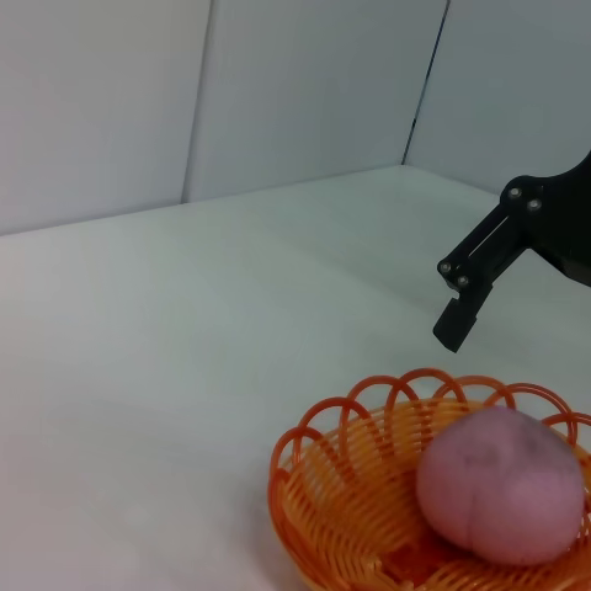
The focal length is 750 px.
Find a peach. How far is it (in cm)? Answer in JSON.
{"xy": [500, 483], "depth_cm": 26.9}
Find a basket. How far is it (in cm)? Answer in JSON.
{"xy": [340, 493], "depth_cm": 29.4}
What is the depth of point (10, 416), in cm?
31.7
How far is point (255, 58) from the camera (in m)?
0.59
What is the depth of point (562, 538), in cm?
26.9
